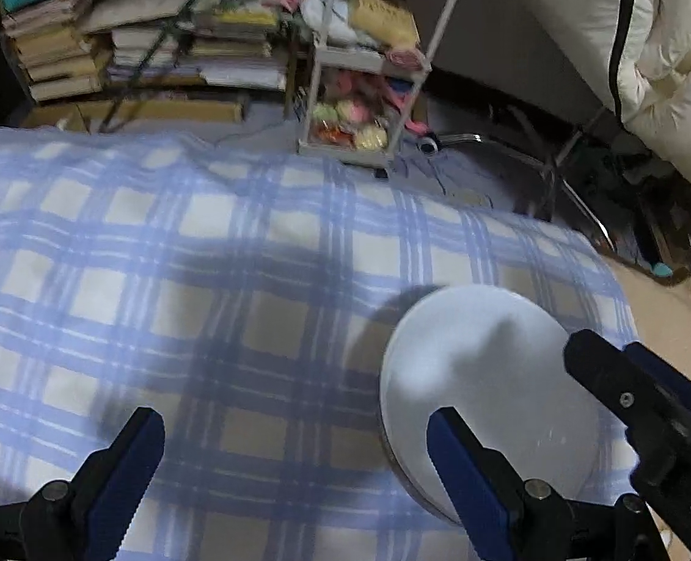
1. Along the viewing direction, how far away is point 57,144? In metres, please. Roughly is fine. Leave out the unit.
0.21
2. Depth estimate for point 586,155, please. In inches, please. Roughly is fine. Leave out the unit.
39
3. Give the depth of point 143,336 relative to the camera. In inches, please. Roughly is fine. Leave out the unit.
6
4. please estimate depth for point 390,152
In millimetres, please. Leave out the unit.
765
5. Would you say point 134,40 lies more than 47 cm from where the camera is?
yes
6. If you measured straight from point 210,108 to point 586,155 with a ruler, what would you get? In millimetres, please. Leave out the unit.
1111
